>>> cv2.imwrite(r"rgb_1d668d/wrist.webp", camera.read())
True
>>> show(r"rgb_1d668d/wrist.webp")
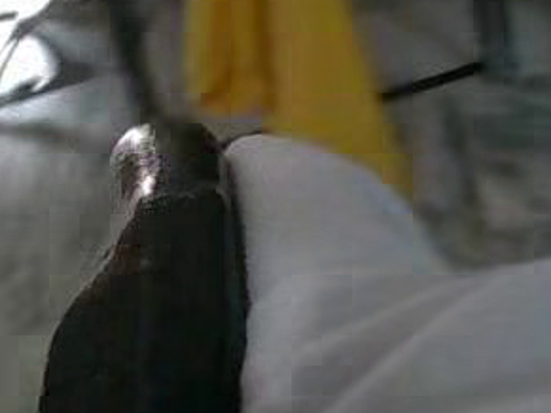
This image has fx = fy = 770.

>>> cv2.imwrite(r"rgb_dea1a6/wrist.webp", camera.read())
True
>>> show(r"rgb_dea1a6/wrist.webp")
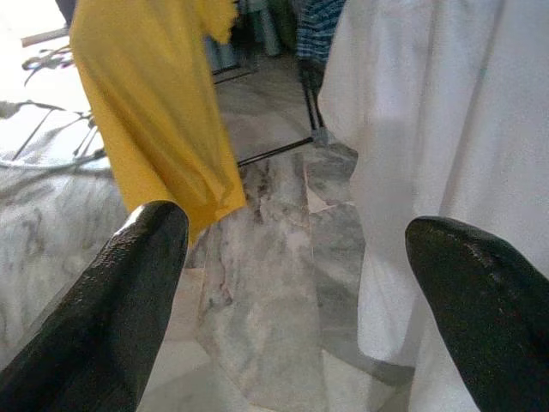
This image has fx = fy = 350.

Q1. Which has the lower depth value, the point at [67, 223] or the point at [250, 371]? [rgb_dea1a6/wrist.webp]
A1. point at [250, 371]

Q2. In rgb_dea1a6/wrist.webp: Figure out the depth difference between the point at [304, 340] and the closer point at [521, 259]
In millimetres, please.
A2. 725

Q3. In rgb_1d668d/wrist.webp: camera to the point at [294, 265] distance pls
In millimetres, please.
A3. 74

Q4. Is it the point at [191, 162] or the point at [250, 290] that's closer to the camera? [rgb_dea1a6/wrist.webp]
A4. point at [191, 162]

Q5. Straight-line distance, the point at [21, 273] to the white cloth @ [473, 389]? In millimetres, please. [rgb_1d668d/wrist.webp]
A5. 1088

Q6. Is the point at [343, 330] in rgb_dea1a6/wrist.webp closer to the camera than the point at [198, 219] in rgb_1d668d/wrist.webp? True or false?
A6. False

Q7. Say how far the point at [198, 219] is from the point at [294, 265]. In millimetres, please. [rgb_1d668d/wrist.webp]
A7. 11

